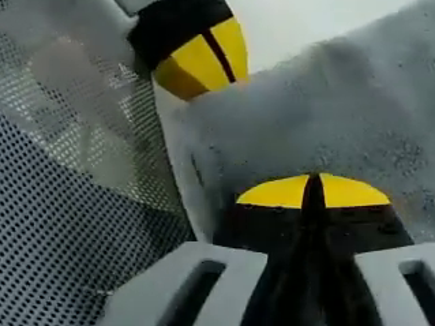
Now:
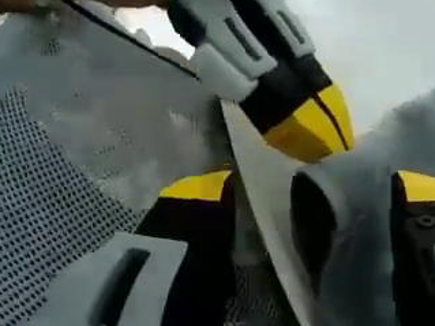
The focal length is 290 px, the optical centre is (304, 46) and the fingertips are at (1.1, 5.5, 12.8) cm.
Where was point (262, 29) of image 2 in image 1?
out of view
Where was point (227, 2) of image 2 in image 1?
out of view
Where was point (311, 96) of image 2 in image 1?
[201, 31]
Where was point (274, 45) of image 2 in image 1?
out of view
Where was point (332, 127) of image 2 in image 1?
[219, 66]
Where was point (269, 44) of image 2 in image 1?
out of view
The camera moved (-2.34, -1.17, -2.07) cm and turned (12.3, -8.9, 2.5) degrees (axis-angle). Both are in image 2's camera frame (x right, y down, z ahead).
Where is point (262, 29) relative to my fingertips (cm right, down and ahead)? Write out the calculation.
Same point in image 1: out of view, so can't triangulate
Depth by eye ≈ 16.8 cm
Right of the camera = (x - centre x) × depth / focal length = (262 - 304) × 16.8 / 290 = -2.4 cm
Down from the camera = (y - centre y) × depth / focal length = (29 - 46) × 16.8 / 290 = -1.0 cm
From the fingertips = (right, down, depth) - fingertips = (-2.4, -1.0, 16.8) - (1.1, 5.5, 12.8) = (-3.5, -6.5, 4.0) cm
Would closing now pinch that exact spot? no
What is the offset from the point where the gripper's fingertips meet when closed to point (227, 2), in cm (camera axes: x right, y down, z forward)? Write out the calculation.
Same point in image 1: out of view, so can't triangulate
Depth by eye ≈ 14.1 cm
Right of the camera ≈ -3.9 cm
Down from the camera ≈ -2.2 cm
From the fingertips = (right, down, depth) - fingertips = (-3.9, -2.2, 14.1) - (1.1, 5.5, 12.8) = (-5.0, -7.7, 1.3) cm
Would closing now pinch that exact spot? no
